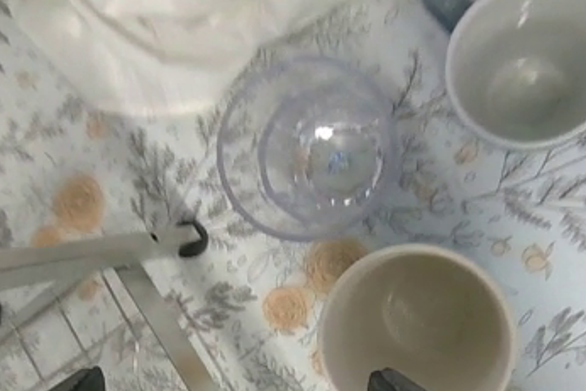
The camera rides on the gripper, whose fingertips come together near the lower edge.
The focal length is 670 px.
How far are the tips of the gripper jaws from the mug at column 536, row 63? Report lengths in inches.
11

